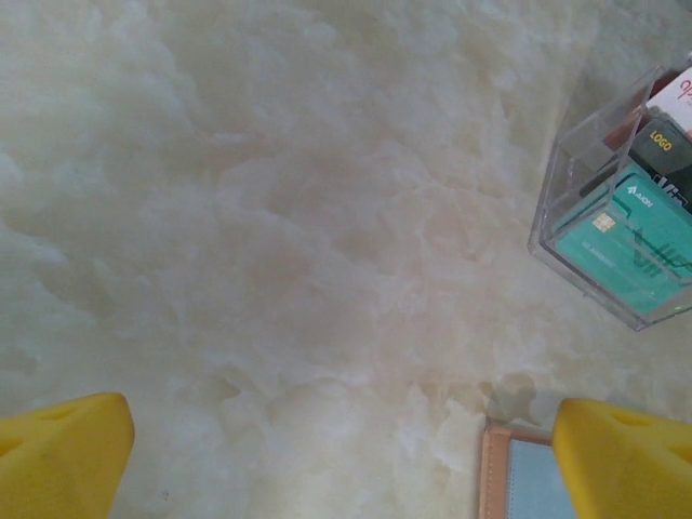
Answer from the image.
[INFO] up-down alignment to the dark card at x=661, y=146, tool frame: Up by 27 mm
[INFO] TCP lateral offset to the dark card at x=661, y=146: Right by 181 mm
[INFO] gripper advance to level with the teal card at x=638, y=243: 160 mm
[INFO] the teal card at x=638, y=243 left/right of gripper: Right
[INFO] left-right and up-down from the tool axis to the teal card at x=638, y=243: Right by 174 mm, down by 27 mm
